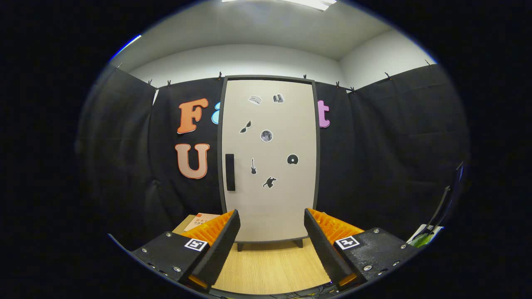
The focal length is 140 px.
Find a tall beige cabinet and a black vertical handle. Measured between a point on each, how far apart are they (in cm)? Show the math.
Tall beige cabinet: at (270, 158), depth ≈ 46.0 cm
Black vertical handle: at (230, 172), depth ≈ 43.9 cm
Difference in the image plane ≈ 14.3 cm
Depth difference = 46.0 − 43.9 = 2.1 cm
Total distance = √(difference in the image plane² + depth difference²) = √(14.3² + 2.1²) = 14.5 cm
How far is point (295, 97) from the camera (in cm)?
46.0
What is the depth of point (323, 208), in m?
1.232
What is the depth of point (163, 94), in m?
0.862
